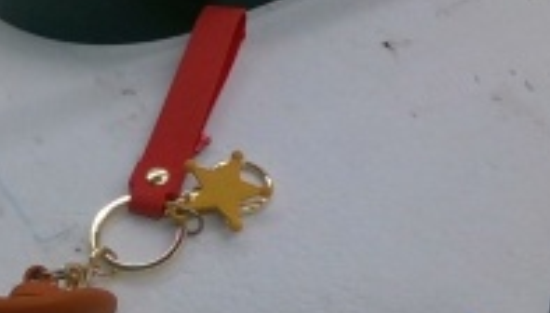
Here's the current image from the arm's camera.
[INFO] the spot at (37,4) z-depth: 24.5 centimetres
[INFO] camera range to the spot at (484,222): 21.2 centimetres
[INFO] true distance the spot at (43,51) to the spot at (180,266): 12.4 centimetres
[INFO] the spot at (180,266) depth value: 18.7 centimetres
[INFO] depth of the spot at (297,4): 29.1 centimetres
[INFO] camera range to the spot at (43,51): 25.2 centimetres
